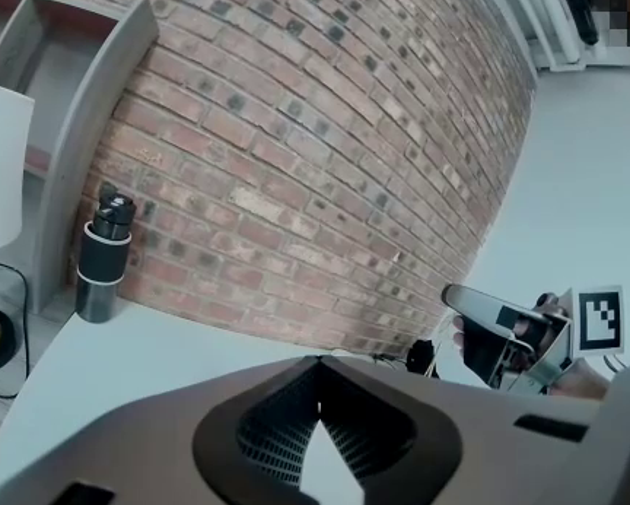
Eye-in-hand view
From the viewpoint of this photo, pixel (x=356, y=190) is 0.577 m away.
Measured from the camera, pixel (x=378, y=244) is 0.669 m away.
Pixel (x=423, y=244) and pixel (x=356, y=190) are 0.363 m apart.
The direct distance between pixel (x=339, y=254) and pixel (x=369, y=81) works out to 0.484 m.
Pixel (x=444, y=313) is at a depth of 0.992 m.
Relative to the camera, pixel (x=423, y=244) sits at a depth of 0.755 m.
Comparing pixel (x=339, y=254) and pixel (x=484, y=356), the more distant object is pixel (x=339, y=254).
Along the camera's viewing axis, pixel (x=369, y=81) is 0.482 m out.
